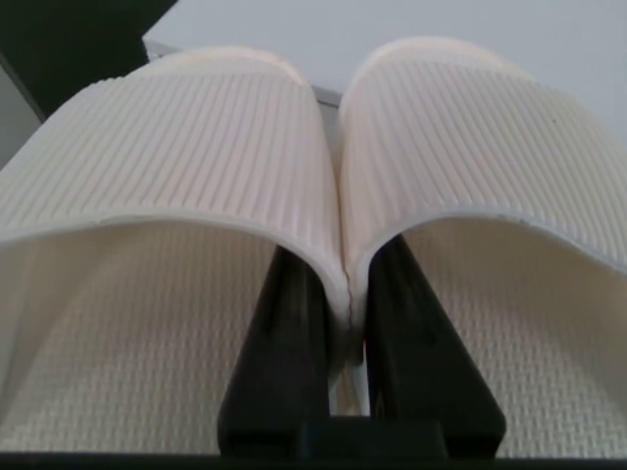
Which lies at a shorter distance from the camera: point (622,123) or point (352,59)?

point (622,123)

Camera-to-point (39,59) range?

~47.7 centimeters

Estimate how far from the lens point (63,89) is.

~51.6 centimeters

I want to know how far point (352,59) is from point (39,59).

~37.1 centimeters

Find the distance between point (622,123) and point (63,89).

~57.4 centimeters

